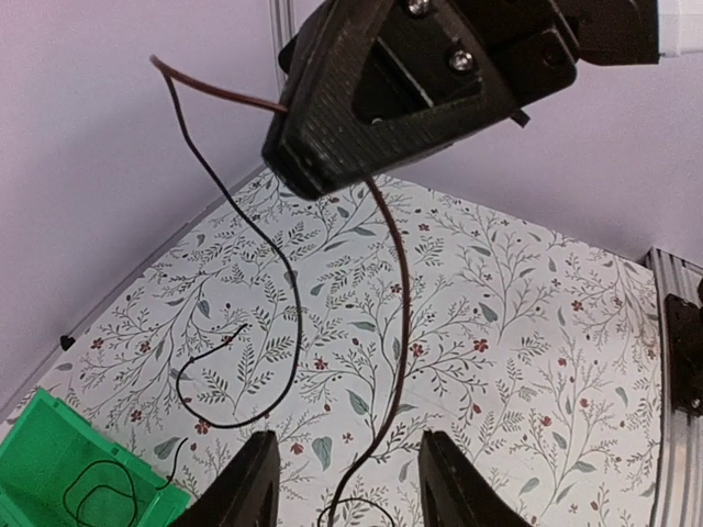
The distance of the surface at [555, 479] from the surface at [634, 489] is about 102 millimetres.
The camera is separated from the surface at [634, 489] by 260 millimetres.
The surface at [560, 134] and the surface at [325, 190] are 567 millimetres apart.
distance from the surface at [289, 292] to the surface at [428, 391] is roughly 207 millimetres
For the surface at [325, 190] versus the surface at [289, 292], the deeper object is the surface at [289, 292].
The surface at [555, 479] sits 285 millimetres from the camera.
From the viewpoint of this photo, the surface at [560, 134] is 495 millimetres away.
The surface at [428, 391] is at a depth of 365 millimetres.
